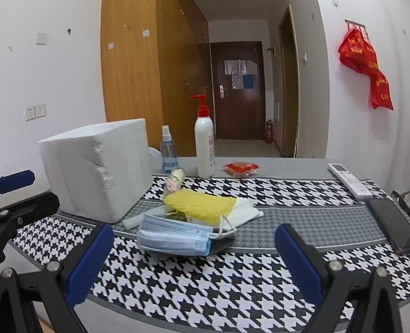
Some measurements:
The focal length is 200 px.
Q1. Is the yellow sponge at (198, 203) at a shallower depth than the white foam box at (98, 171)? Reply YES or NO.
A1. NO.

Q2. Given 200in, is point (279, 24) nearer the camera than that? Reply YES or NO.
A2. YES.

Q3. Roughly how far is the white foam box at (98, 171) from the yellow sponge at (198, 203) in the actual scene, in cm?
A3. 17.2cm.

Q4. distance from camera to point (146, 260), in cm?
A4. 23.4cm.

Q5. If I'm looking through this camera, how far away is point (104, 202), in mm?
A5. 289mm.

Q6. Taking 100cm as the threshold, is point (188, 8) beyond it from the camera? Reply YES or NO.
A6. YES.

